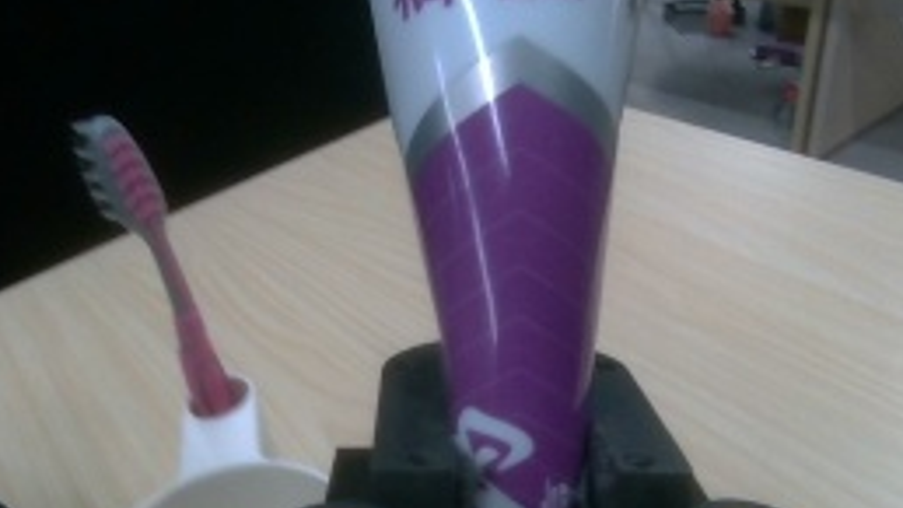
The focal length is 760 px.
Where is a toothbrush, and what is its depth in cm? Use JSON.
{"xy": [124, 187], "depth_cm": 18.9}
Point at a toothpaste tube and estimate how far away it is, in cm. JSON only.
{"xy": [516, 187], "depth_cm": 7.5}
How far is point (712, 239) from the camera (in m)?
0.431
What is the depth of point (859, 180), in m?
0.456
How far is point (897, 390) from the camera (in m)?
0.324
